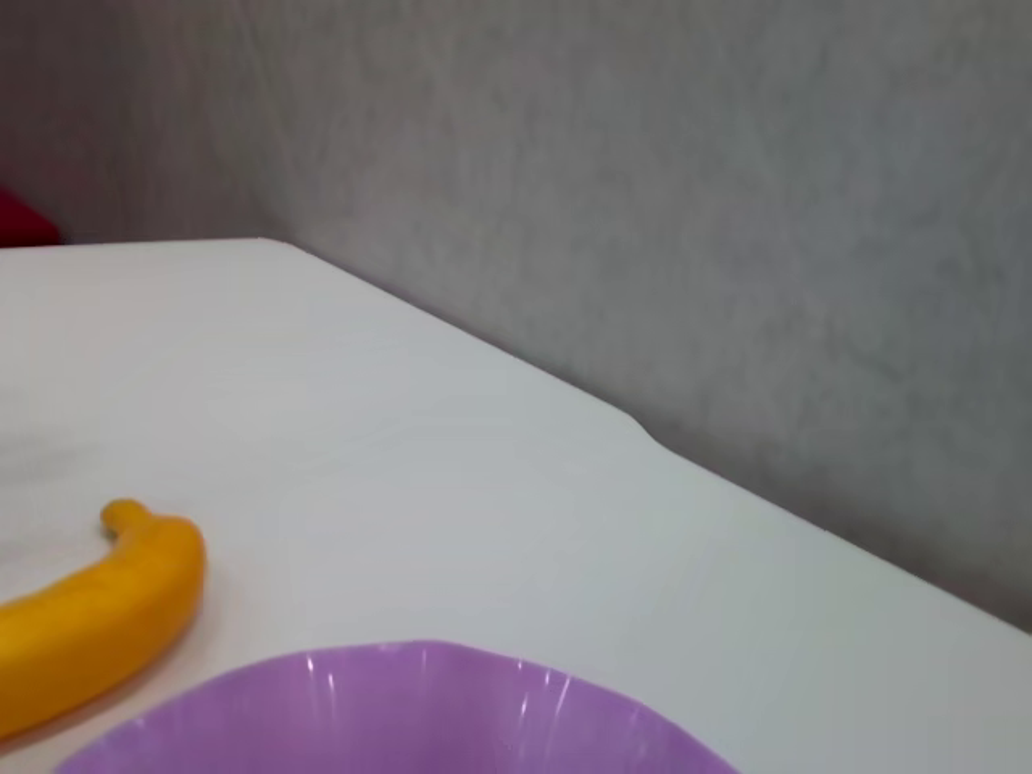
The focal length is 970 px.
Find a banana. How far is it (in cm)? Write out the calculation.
Location: (94, 628)
Endpoints: (54, 584), (135, 672)
Size in the image = sqrt((135 - 54)^2 + (672 - 584)^2) = 120 px
Real size: about 4.1 cm
Depth = focal length * real size / size in the image = 970 * 4.1 / 120 = 33.1 cm
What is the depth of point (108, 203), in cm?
118.4
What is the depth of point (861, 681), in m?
0.462
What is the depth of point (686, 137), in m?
0.652
